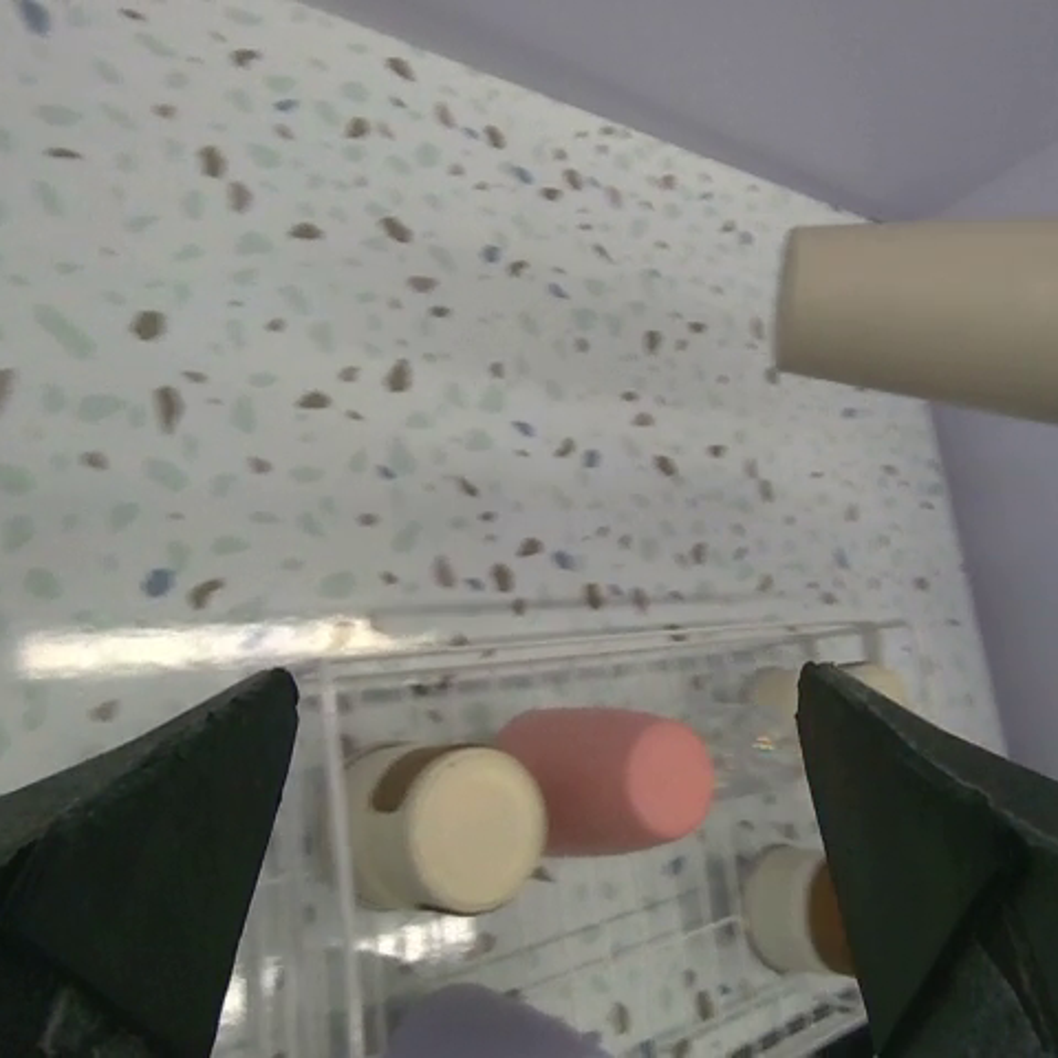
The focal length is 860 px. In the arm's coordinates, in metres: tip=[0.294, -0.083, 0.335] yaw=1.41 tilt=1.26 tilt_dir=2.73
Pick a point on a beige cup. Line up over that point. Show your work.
Beige cup: at (1010, 318)
Spot straight below the gripper: (135, 772)
Offset right in the picture ≈ 0.214 m
Offset up in the picture ≈ 0.159 m
Picture right, in the arm's axes = (cos(yaw), sin(yaw)) = (cos(1.41), sin(1.41)) = (0.160, 0.987)
Picture up, in the arm's axes = (-sin(yaw), cos(yaw)) = (-0.987, 0.160)
Move = offset right × picture right + offset up × picture up = 0.214 × (0.160, 0.987) + 0.159 × (-0.987, 0.160) = (-0.123, 0.237) m
Target = tip + move = (0.294, -0.083) + (-0.123, 0.237) = (0.171, 0.154) m
Distance to move = √((-0.123)² + 0.237²) = 0.267 m
Lined up before the move (within 0.02 m)? 0.267 ≥ 0.02, so no
